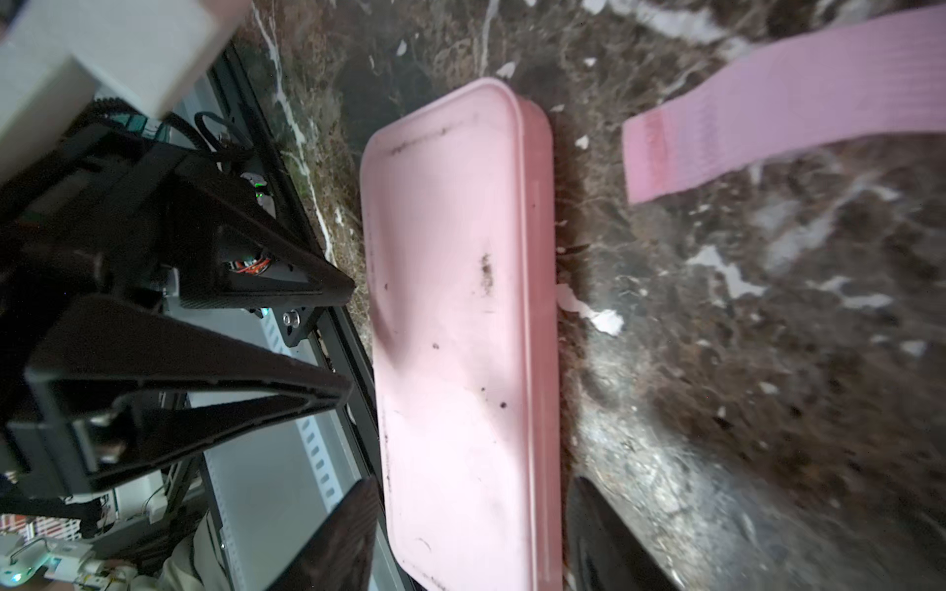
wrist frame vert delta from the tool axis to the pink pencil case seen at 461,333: Up by 0.9 in.
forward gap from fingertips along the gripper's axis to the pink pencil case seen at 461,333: 1.8 in.
